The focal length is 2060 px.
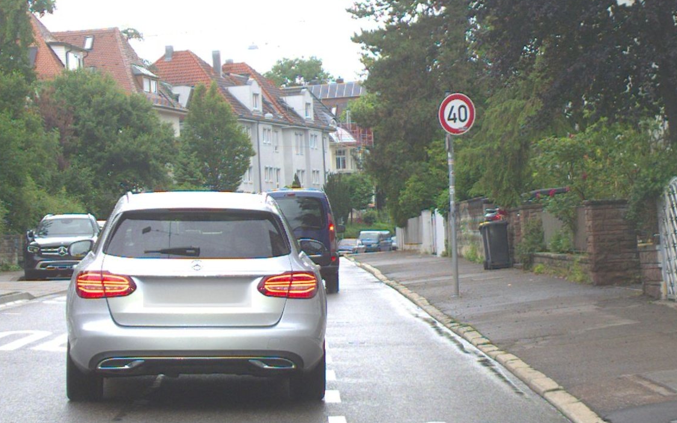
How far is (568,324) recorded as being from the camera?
2095 centimetres

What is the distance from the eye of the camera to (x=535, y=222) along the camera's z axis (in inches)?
1559

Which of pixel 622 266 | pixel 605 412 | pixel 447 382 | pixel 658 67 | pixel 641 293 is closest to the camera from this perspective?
pixel 605 412

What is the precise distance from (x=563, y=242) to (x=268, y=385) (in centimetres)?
2398

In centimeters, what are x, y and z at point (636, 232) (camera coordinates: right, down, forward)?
(420, 30, 2918)

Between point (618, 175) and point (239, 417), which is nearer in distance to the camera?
point (239, 417)

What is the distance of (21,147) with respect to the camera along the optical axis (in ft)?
195

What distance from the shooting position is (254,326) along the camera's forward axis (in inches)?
512

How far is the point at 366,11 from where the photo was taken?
78944 mm

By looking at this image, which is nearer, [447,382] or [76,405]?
[76,405]

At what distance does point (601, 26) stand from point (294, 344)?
10.9 m

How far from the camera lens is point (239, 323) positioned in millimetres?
13008

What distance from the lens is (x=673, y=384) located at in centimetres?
1369

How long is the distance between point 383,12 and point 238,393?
63955mm

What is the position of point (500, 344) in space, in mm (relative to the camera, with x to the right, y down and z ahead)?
(1576, 1282, 20067)

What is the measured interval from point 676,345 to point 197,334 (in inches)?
225

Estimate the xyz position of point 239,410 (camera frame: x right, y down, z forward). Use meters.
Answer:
(-0.65, 1.31, 13.62)

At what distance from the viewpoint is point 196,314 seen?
42.6 feet

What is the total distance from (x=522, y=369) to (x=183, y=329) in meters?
4.71

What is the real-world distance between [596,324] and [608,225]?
909cm

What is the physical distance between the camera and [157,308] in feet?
42.5

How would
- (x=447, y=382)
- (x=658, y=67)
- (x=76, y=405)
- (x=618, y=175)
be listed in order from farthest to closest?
(x=618, y=175)
(x=658, y=67)
(x=447, y=382)
(x=76, y=405)
